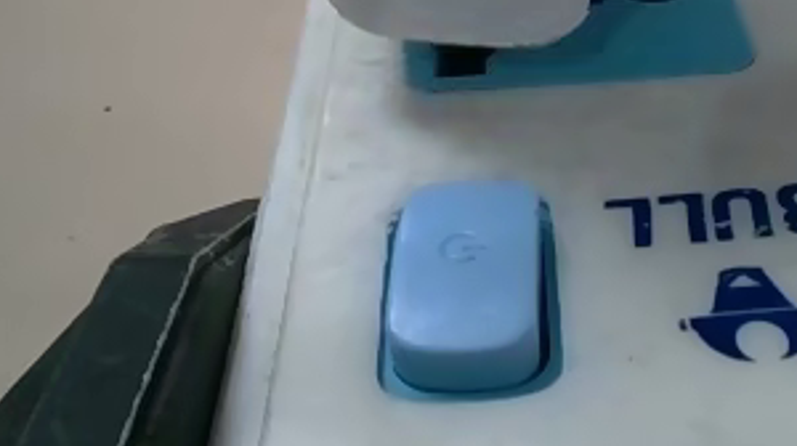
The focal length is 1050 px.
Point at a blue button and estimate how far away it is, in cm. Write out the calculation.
Position in the image: (460, 311)
Edge pixels: (389, 286), (543, 286)
Size in the image = 543 - 389 = 154 px
True size ≈ 1.0 cm
Distance from the camera = focal length × true size / size in the image = 1050 × 1.0 / 154 = 6.8 cm
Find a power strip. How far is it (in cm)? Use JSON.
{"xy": [787, 442], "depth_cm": 6.3}
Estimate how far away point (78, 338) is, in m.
0.068
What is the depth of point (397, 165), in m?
0.082
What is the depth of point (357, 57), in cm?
9.4
